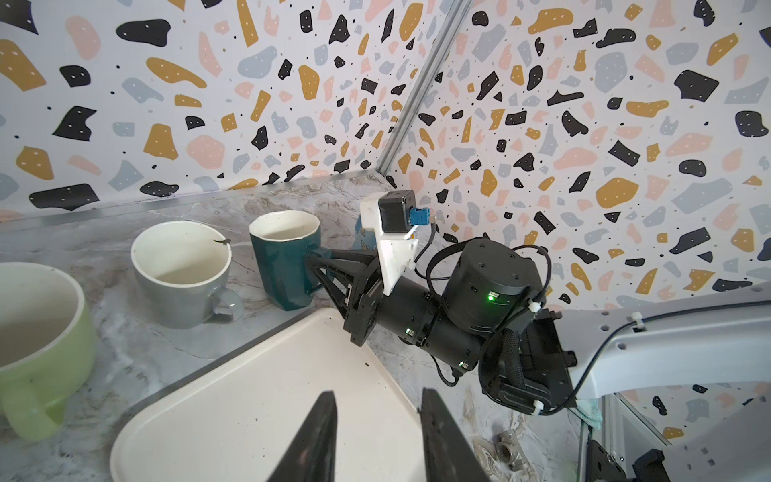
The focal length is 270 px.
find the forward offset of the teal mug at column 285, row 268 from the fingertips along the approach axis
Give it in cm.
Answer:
22.4 centimeters
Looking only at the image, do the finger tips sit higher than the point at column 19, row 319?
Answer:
no
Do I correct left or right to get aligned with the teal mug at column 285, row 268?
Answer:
left
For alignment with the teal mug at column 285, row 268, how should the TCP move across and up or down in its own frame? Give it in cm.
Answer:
11.7 centimeters to the left, 8.0 centimeters down
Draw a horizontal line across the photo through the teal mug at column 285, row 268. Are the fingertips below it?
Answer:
yes
